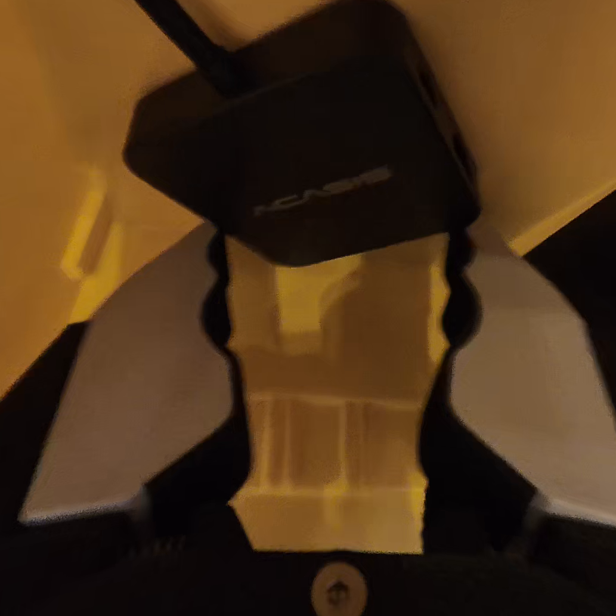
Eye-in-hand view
**Question:** Distance between point [471, 520] and point [166, 61] please
Report lengths in centimetres. Round it. Format: JSON
**Answer:** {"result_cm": 9}

**Question:** I need to know: is point [113, 319] nearer the camera than point [471, 520] is? Format: JSON
**Answer:** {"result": false}

**Question:** What's the camera's distance to point [283, 74] (centimetres)? Round it. Format: JSON
**Answer:** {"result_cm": 7}

